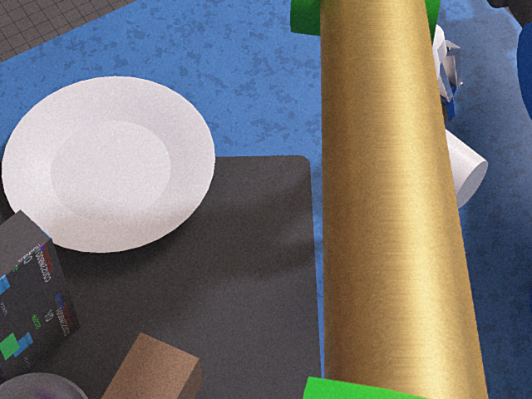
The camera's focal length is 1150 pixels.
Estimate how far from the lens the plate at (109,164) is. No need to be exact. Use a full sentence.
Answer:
The plate at (109,164) has a depth from the camera of 116 cm.
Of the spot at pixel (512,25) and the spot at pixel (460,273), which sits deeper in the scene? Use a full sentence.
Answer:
Checking the spot at pixel (512,25) against the spot at pixel (460,273), the farther from the camera turns out to be the spot at pixel (512,25).
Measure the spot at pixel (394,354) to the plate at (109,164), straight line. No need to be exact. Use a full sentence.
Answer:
The direct distance between the spot at pixel (394,354) and the plate at (109,164) works out to 75 cm.
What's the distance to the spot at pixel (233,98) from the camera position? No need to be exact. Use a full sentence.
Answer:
Seen from the camera, the spot at pixel (233,98) lies at a depth of 121 cm.
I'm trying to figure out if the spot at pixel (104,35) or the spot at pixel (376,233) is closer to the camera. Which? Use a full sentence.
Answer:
Checking the spot at pixel (104,35) against the spot at pixel (376,233), the one with less depth is the spot at pixel (376,233).
